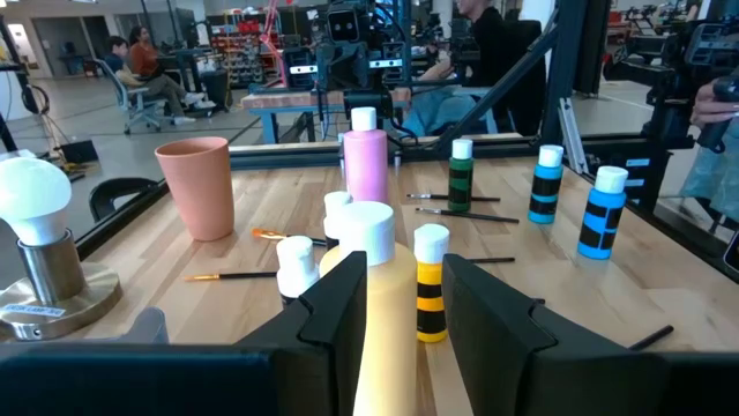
Question: How long is the orange cup from one end to the other?
Answer: 0.134 metres

Question: the depth at the tall pink bottle @ column 365, row 140?
Answer: 0.407 metres

Question: what is distance of the orange cup to the camera
Answer: 0.433 metres

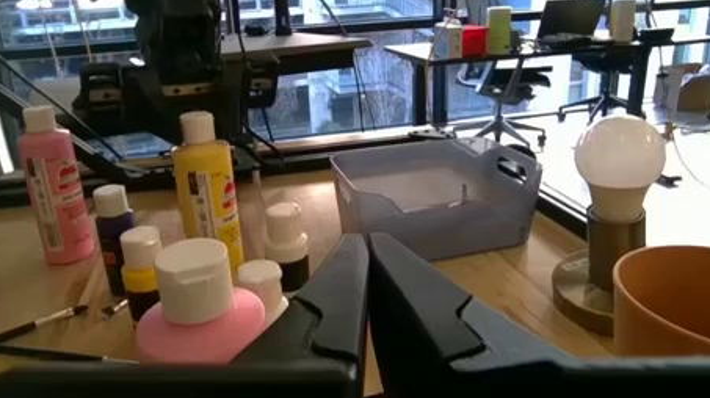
Question: How long is the pink bottle @ column 55, row 195 from one end to the other?
Answer: 0.164 metres

Question: the depth at the yellow bottle @ column 201, row 157?
Answer: 0.394 metres

Question: what is distance of the orange cup to the camera
Answer: 0.250 metres

